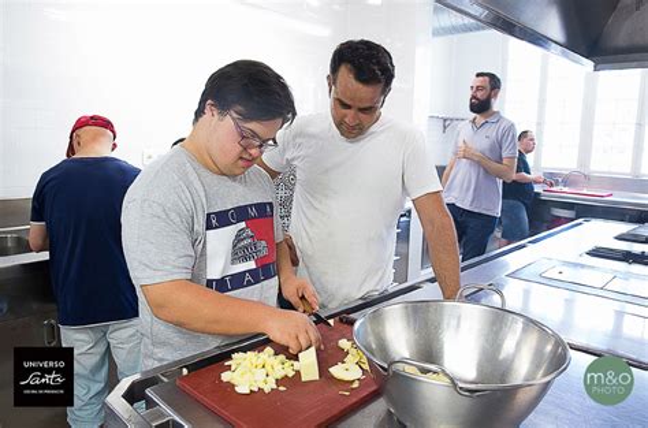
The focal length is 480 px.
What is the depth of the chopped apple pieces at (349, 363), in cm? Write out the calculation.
Edges: (342, 338), (357, 387)
True size ≈ 9.4 cm
Size in pixels = sqrt((357 - 342)^2 + (387 - 338)^2) = 51 px
Depth = focal length * true size / size in pixels = 480 * 9.4 / 51 = 88.5 cm
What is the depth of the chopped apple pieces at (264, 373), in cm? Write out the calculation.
Edges: (220, 379), (298, 362)
True size ≈ 14.3 cm
Size in pixels = sqrt((298 - 220)^2 + (379 - 362)^2) = 80 px
Depth = focal length * true size / size in pixels = 480 * 14.3 / 80 = 85.8 cm
